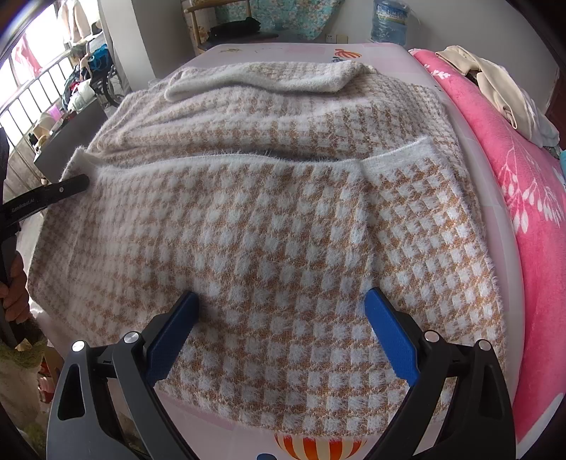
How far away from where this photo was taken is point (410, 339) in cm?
6.4

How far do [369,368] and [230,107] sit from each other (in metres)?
0.219

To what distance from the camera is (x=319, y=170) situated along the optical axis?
13.5cm

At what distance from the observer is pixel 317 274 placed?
0.375 ft

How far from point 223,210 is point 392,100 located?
19.3 cm

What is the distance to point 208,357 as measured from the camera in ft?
0.307

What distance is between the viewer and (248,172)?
0.131 metres

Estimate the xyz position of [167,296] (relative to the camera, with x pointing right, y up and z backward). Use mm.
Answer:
(-62, -34, -104)

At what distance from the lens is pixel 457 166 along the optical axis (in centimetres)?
13.2

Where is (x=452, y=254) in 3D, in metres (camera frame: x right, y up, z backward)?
(0.111, -0.013, -0.109)

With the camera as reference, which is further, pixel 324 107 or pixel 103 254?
pixel 324 107

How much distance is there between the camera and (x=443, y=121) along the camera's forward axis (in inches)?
6.68

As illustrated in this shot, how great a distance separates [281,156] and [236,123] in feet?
0.146

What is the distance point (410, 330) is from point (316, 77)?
0.226 metres

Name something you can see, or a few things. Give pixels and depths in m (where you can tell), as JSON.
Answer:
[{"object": "fuzzy orange-and-white checked sweater", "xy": [268, 230], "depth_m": 0.116}, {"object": "folded sleeve", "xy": [268, 84], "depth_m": 0.182}, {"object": "pink floral blanket", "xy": [513, 199]}]

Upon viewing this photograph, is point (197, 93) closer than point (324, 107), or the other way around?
point (324, 107)

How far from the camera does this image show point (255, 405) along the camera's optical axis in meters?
0.086

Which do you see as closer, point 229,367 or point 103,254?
point 229,367
